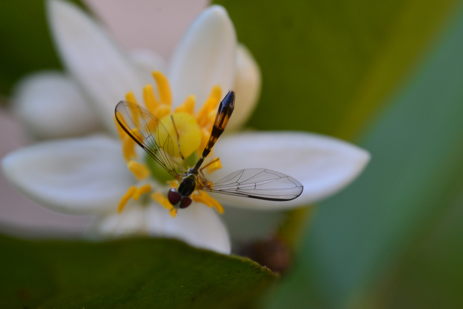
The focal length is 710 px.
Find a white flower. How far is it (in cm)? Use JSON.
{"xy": [104, 159], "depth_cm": 5.4}
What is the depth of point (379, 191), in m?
0.070
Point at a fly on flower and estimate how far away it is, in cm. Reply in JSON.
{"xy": [195, 174], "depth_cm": 5.4}
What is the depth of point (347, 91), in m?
0.060
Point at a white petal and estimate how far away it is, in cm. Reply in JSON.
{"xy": [294, 161], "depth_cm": 5.3}
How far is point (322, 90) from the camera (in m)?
0.059
